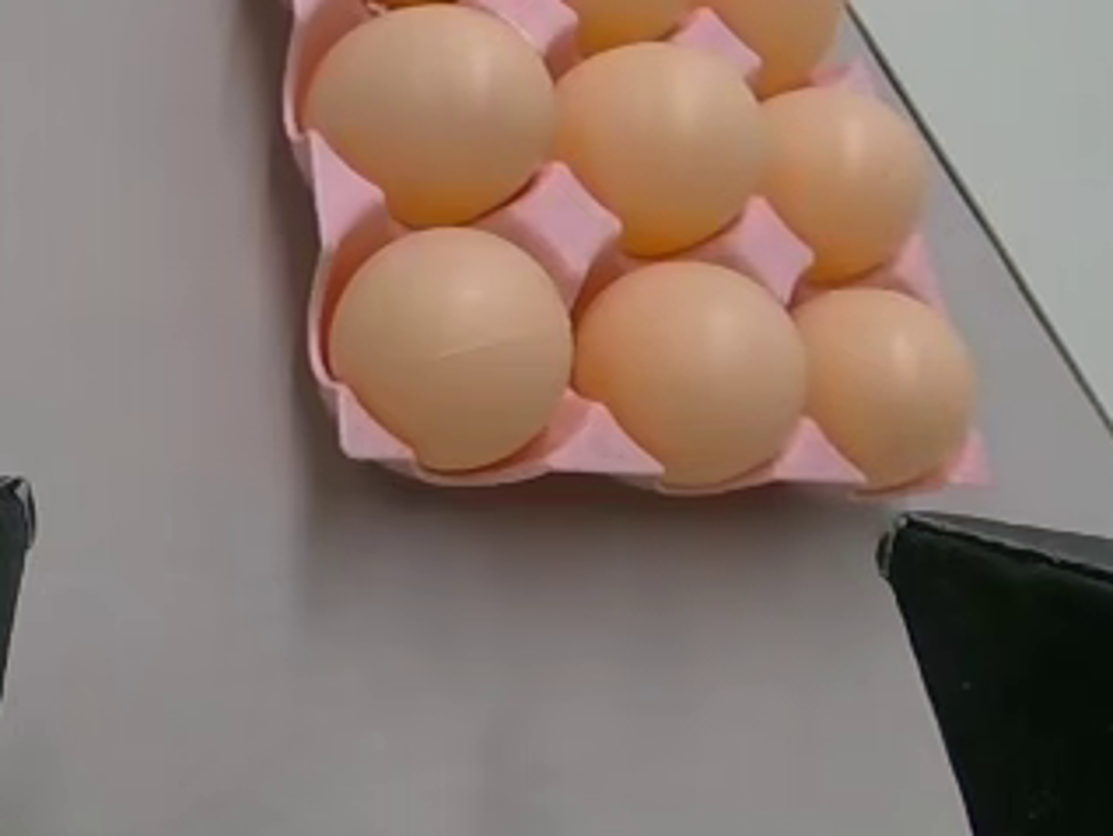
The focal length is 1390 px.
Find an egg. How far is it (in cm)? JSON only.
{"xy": [446, 334], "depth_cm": 20.8}
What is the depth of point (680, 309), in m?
0.230
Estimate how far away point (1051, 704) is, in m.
0.082
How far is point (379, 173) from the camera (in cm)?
22.9
